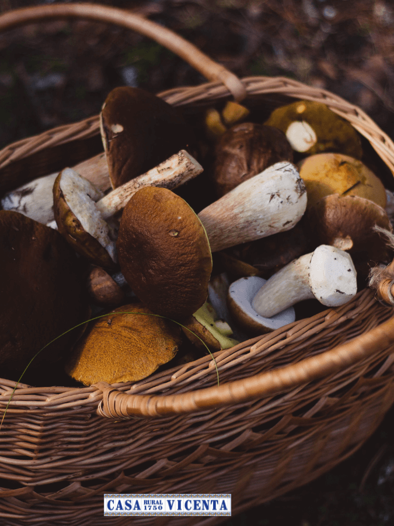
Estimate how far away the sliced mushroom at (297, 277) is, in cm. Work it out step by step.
Edges: (251, 302), (357, 285)
Physical size ≈ 7.6 cm
Apparent size = sqrt((357 - 251)^2 + (302 - 285)^2) = 107 px
Focal length ≈ 990 px
Distance from the camera = focal length * physical size / apparent size = 990 * 7.6 / 107 = 70.3 cm
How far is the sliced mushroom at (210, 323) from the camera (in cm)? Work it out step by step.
Edges: (198, 308), (232, 346)
Physical size ≈ 3.6 cm
Apparent size = sqrt((232 - 198)^2 + (346 - 308)^2) = 51 px
Distance from the camera = focal length * physical size / apparent size = 990 * 3.6 / 51 = 69.9 cm
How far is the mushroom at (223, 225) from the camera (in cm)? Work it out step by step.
Edges: (136, 295), (290, 162)
Physical size ≈ 14.1 cm
Apparent size = sqrt((290 - 136)^2 + (295 - 162)^2) = 203 px
Distance from the camera = focal length * physical size / apparent size = 990 * 14.1 / 203 = 68.8 cm
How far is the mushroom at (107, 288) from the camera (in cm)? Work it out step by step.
Edges: (89, 272), (120, 303)
Physical size ≈ 3.3 cm
Apparent size = sqrt((120 - 89)^2 + (303 - 272)^2) = 44 px
Distance from the camera = focal length * physical size / apparent size = 990 * 3.3 / 44 = 74.2 cm
